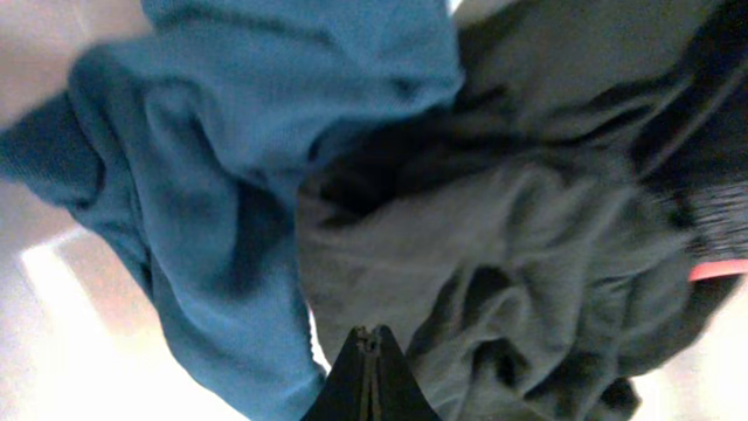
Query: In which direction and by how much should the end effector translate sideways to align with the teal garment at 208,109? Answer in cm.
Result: Looks like 5.9 cm left.
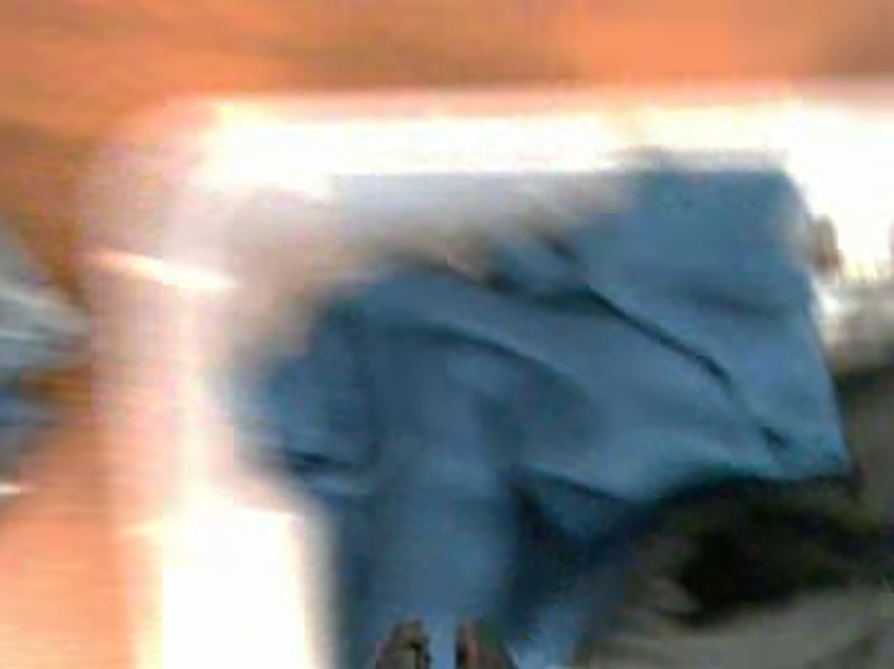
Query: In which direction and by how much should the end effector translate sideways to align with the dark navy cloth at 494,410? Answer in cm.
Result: Looks like 1.6 cm right.
